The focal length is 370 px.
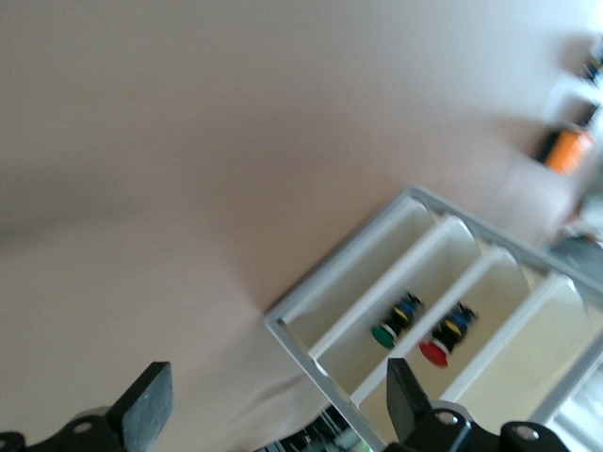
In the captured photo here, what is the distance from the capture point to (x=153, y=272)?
332mm

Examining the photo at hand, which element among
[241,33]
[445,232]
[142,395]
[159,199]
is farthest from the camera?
[445,232]

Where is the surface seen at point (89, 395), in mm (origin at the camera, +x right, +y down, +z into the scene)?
(-218, 167, 367)

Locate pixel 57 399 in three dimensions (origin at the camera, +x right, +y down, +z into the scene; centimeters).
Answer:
(-23.4, 16.1, 34.4)

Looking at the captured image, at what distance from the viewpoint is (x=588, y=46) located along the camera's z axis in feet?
2.087

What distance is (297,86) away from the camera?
31.9 cm

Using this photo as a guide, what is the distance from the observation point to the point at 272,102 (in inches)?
12.30

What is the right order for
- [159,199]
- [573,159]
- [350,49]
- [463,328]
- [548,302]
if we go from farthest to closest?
1. [573,159]
2. [463,328]
3. [548,302]
4. [350,49]
5. [159,199]

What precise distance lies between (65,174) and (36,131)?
0.032 metres

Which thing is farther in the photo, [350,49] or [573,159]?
[573,159]

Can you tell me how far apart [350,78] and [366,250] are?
0.228m

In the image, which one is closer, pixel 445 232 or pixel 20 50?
pixel 20 50

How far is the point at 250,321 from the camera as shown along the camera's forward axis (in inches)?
18.57

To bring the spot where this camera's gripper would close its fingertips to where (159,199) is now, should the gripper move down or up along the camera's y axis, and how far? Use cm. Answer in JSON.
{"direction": "up", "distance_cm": 8.7}

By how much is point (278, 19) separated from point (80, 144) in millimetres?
168

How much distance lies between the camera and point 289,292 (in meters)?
0.488

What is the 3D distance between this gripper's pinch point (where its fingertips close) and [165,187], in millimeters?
191

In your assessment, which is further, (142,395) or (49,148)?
(49,148)

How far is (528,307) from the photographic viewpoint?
381mm

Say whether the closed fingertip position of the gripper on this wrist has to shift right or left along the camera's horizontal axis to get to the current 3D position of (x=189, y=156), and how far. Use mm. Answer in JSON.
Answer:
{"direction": "left", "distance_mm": 82}

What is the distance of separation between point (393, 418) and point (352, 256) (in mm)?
351

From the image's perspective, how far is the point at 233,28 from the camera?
0.846ft

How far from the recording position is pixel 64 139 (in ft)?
0.757

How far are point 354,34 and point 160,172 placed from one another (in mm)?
209

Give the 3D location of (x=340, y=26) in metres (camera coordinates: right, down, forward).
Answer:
(0.031, -0.175, 0.313)

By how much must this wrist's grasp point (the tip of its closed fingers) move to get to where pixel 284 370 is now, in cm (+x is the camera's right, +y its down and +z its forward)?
(-2.4, 17.5, 45.1)

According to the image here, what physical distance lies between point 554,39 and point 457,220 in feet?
1.129
